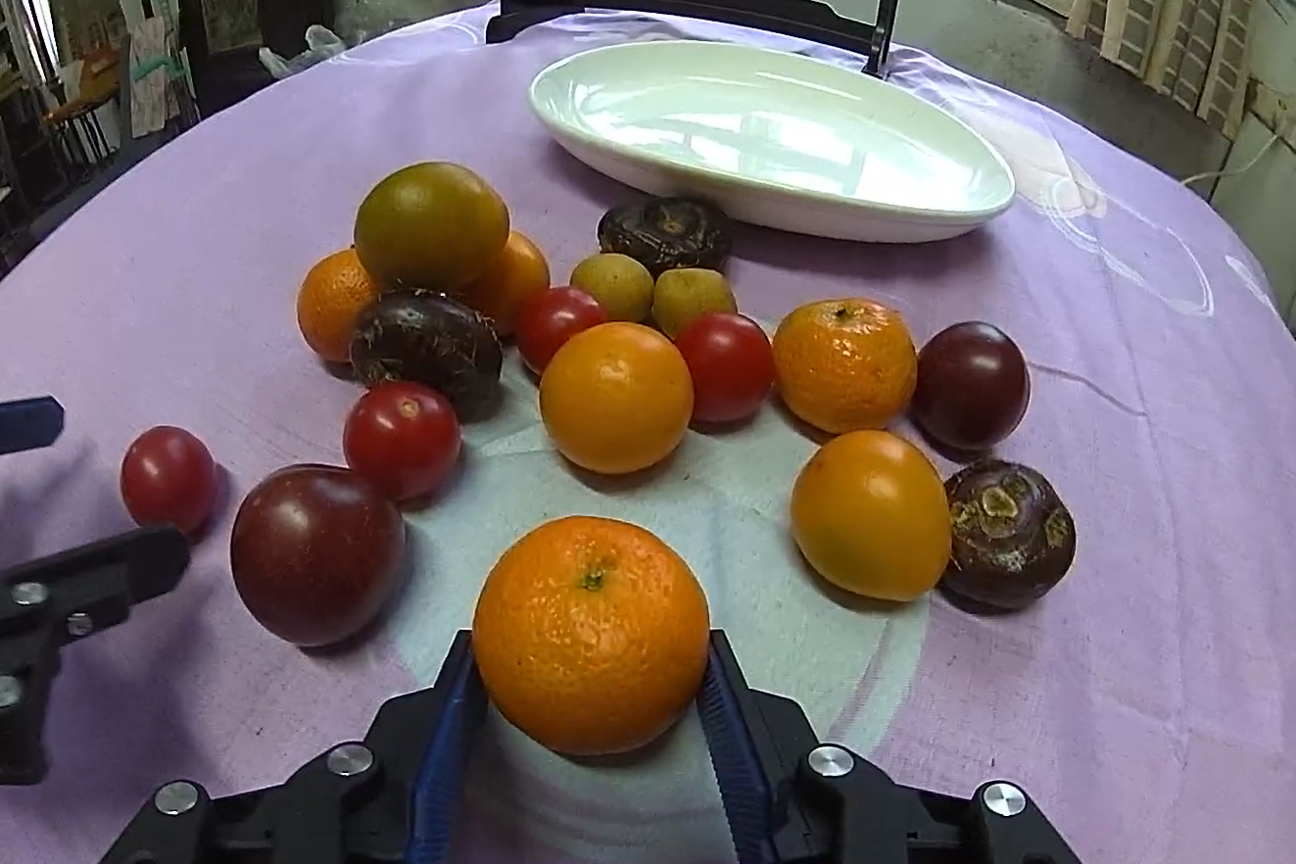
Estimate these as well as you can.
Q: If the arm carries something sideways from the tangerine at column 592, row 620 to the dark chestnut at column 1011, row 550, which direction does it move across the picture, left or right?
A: right
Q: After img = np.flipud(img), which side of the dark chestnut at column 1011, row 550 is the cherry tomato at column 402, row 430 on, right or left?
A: left
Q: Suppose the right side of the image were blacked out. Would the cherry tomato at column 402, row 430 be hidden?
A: no
